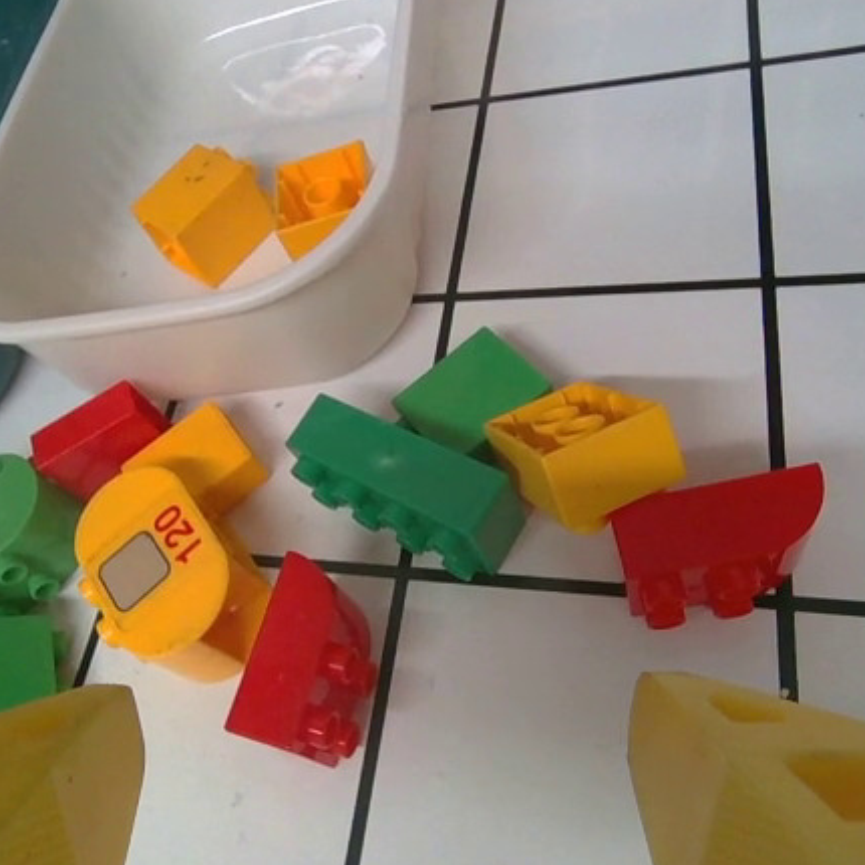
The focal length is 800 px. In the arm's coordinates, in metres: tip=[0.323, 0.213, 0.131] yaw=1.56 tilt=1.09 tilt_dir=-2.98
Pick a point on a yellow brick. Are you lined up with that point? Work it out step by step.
Yellow brick: pixel (586, 451)
Spot straight below the gripper: (540, 843)
Error right in the image ~ 0.027 m
Error up in the image ~ 0.074 m
Image right, in the arm's axes = (cos(yaw), sin(yaw)) = (cos(1.56), sin(1.56)) = (0.011, 1.000)
Image up, in the arm's axes = (-sin(yaw), cos(yaw)) = (-1.000, 0.011)
Move = error right * image right + error up * image up = 0.027 * (0.011, 1.000) + 0.074 * (-1.000, 0.011) = (-0.074, 0.028) m
Goal = tip + move = (0.323, 0.213) + (-0.074, 0.028) = (0.249, 0.241) m
Length of the move = sqrt((-0.074)**2 + 0.028**2) = 0.079 m
Lined up (within 0.02 m)? 0.079 >= 0.02, so no
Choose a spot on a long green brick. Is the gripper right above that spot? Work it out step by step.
Long green brick: pixel (451, 503)
Spot straight below the gripper: (540, 843)
Error right in the image ~ -0.008 m
Error up in the image ~ 0.074 m
Image right, in the arm's axes = (cos(yaw), sin(yaw)) = (cos(1.56), sin(1.56)) = (0.011, 1.000)
Image up, in the arm's axes = (-sin(yaw), cos(yaw)) = (-1.000, 0.011)
Move = error right * image right + error up * image up = -0.008 * (0.011, 1.000) + 0.074 * (-1.000, 0.011) = (-0.074, -0.007) m
Goal = tip + move = (0.323, 0.213) + (-0.074, -0.007) = (0.249, 0.206) m
Length of the move = sqrt((-0.074)**2 + (-0.007)**2) = 0.074 m
Lined up (within 0.02 m)? 0.074 >= 0.02, so no
